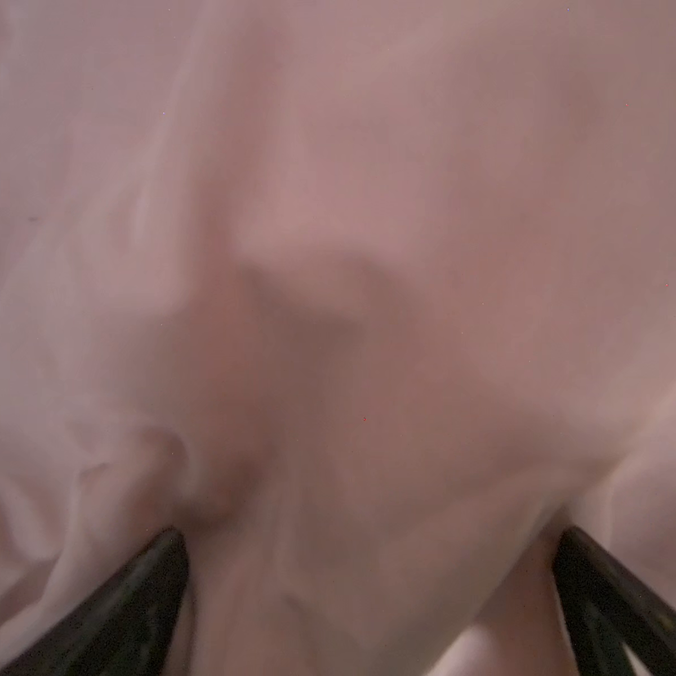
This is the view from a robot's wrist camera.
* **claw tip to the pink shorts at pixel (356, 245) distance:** 2.8 inches
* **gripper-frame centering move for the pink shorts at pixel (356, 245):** 0.1 inches to the left, 2.5 inches up
